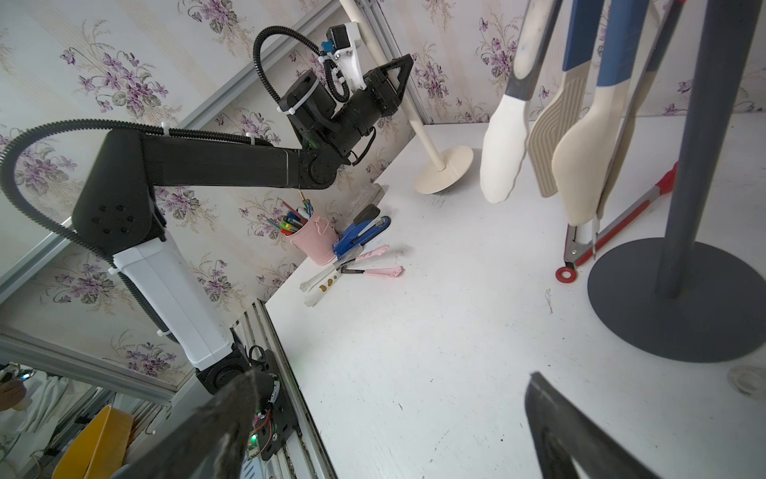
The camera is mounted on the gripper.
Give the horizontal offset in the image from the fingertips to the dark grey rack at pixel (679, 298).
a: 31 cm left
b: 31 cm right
b
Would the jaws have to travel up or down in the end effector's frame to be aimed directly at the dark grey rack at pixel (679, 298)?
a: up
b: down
b
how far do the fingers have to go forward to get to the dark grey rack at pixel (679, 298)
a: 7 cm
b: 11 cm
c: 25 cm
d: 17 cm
d
